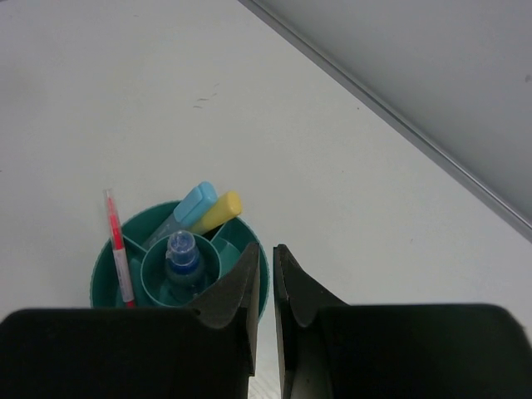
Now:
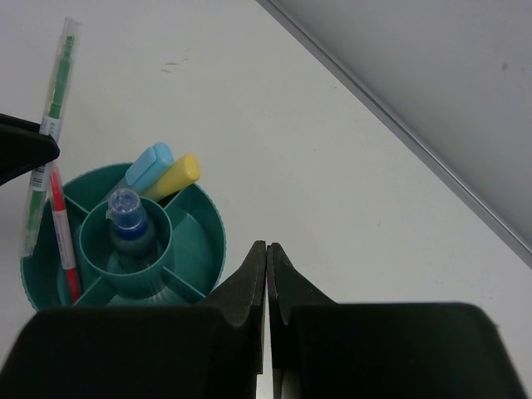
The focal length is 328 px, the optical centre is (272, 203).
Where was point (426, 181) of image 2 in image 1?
[454, 195]
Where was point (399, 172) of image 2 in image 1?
[426, 187]
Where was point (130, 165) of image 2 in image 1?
[178, 203]
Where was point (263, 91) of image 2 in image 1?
[288, 117]
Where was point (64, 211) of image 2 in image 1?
[123, 249]
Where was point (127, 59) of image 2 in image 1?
[162, 98]
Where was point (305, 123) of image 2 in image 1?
[331, 146]
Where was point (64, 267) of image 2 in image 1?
[124, 299]
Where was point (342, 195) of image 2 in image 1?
[372, 214]
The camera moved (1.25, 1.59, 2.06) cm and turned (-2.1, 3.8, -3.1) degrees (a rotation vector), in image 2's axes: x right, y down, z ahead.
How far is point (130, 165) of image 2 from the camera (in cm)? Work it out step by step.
In image 1: (178, 203)
Lens distortion: small
Without the rotation = (178, 203) rotated by (2.1, -3.8, 3.1) degrees = (154, 185)
Disparity in x = 154 − 130 = 24 px
Pixels from centre = 154 − 272 = -118 px
Depth = (focal length × move right − pixels from centre × move ahead) / disparity = (328 × 1.25 − (-118) × 2.06) / 24 = (410 − (-243.08)) / 24 = 653.08 / 24 = 27.2 cm
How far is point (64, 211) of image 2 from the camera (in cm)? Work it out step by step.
In image 1: (123, 249)
Lens distortion: small
Without the rotation = (123, 249) rotated by (2.1, -3.8, 3.1) degrees = (95, 229)
Disparity in x = 95 − 64 = 31 px
Pixels from centre = 95 − 272 = -177 px
Depth = (focal length × move right − pixels from centre × move ahead) / disparity = (328 × 1.25 − (-177) × 2.06) / 31 = (410 − (-364.62)) / 31 = 774.62 / 31 = 25.0 cm
